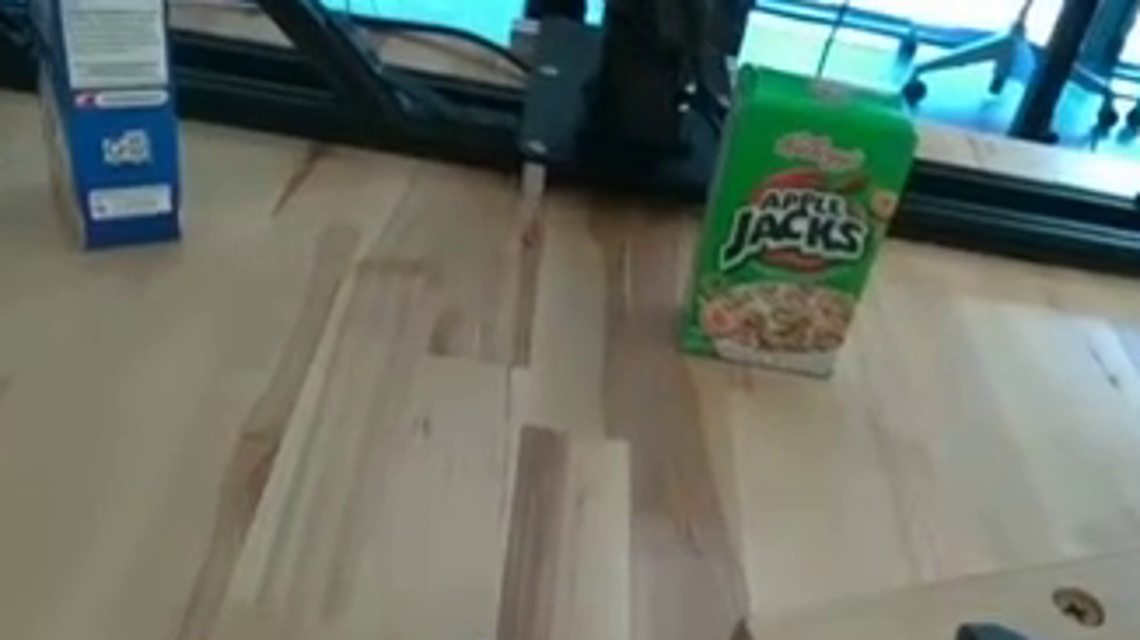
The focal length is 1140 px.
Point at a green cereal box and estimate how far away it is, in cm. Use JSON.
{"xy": [820, 141], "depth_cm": 45.5}
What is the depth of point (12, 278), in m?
0.470
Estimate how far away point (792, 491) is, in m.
0.461
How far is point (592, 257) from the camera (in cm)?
57.3
